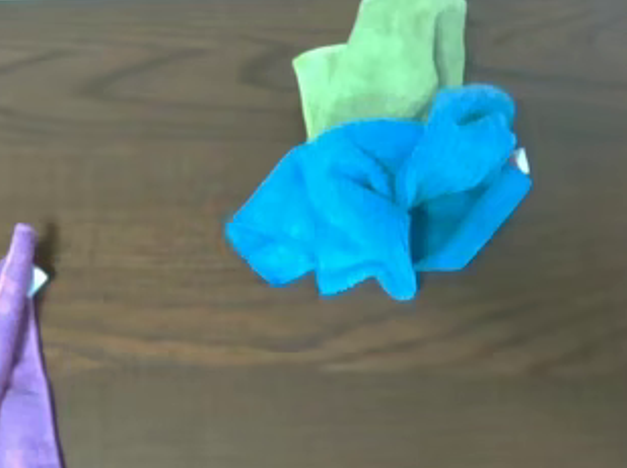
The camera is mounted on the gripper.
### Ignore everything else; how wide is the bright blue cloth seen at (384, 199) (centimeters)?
12.5 cm

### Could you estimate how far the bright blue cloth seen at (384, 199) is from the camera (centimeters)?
43.5 cm

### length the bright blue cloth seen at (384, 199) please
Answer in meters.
0.205 m

